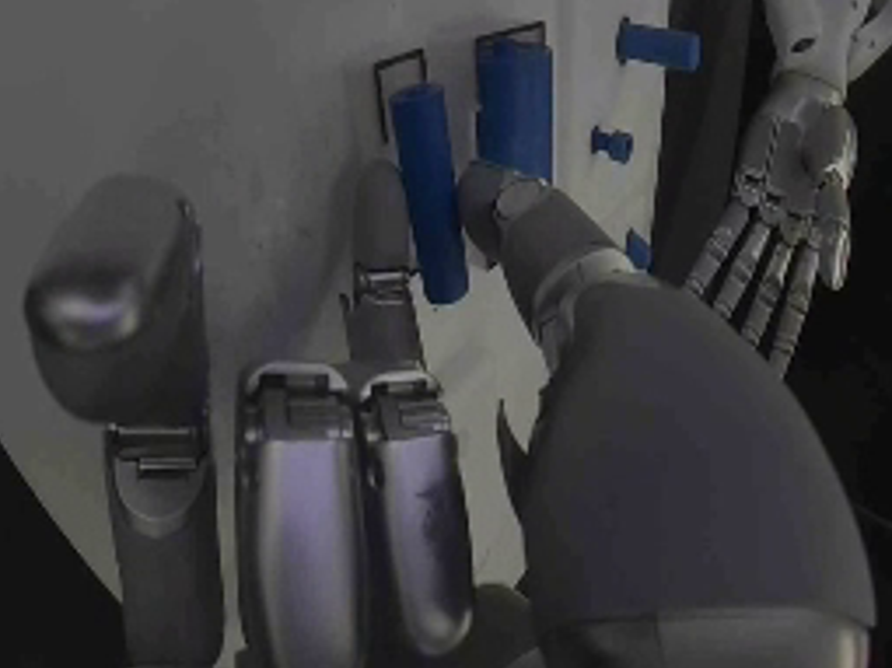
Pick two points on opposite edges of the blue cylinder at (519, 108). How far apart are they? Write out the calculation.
Actual size ~ 2.6 cm
Endpoints: (477, 108), (550, 108)
Size in the image = 550 - 477 = 73 px
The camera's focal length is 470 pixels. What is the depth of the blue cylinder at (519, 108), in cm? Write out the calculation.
Distance from the camera = focal length * actual size / size in the image = 470 * 2.6 / 73 = 16.7 cm
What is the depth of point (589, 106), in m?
0.25
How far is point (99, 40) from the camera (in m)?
0.08
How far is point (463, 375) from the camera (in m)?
0.22
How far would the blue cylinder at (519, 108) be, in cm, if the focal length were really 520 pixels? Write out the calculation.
Distance from the camera = focal length * actual size / size in the image = 520 * 2.6 / 73 = 18.5 cm
